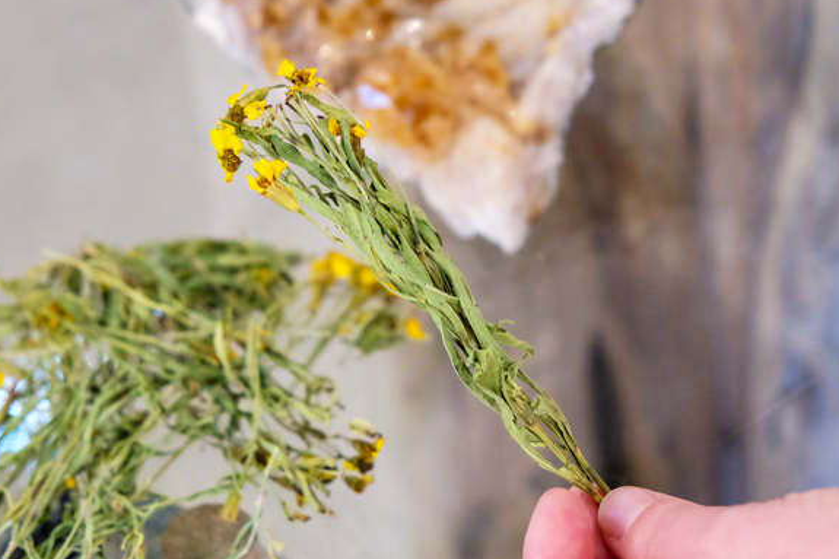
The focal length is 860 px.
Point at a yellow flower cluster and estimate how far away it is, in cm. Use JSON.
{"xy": [231, 135], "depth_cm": 21.4}
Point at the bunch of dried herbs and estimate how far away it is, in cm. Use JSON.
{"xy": [390, 248], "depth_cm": 20.9}
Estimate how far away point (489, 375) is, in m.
0.223
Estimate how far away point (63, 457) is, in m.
0.319
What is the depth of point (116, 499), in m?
0.314
